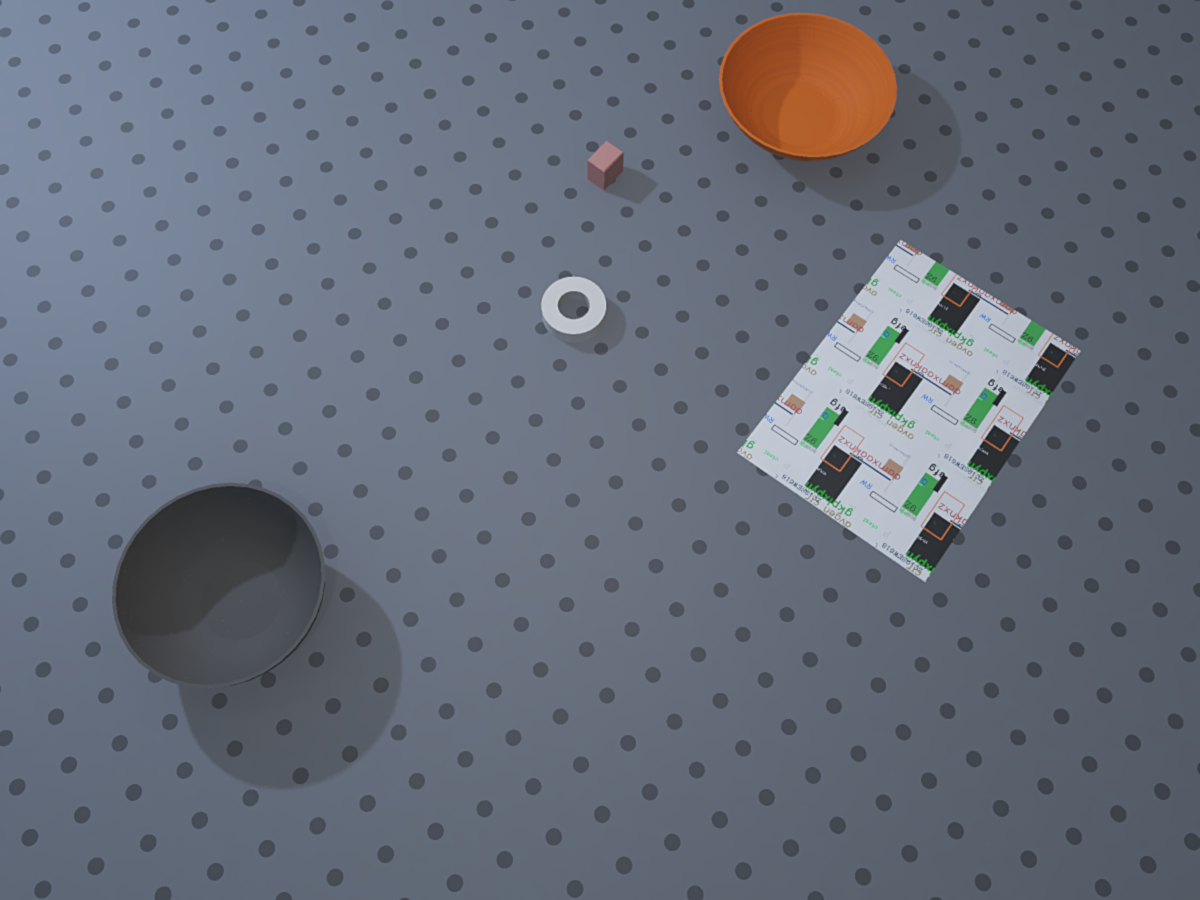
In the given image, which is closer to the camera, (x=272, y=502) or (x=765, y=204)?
(x=272, y=502)

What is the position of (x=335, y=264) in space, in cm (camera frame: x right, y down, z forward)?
(-27.0, -18.9, 115.4)

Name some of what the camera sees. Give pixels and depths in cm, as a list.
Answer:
- bowl (218, 585): 102.7 cm
- block (605, 165): 115.9 cm

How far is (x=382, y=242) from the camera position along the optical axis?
1.164 meters

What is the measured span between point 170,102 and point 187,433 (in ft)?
1.291

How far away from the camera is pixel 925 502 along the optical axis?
1.065 m

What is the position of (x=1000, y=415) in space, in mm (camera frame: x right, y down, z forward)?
(389, -34, 1099)

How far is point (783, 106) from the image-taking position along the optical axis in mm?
1226

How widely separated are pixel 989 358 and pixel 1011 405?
0.174ft

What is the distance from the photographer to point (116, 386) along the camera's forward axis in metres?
1.103

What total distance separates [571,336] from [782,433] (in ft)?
0.742

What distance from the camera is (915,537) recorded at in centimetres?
105.3

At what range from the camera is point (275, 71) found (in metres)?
1.242

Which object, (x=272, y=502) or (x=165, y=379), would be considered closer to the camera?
(x=272, y=502)

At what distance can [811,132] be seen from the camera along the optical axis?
1214 millimetres

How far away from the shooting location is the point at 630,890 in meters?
0.939

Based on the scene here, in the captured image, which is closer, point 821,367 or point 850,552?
point 850,552

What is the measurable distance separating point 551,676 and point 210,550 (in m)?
0.332
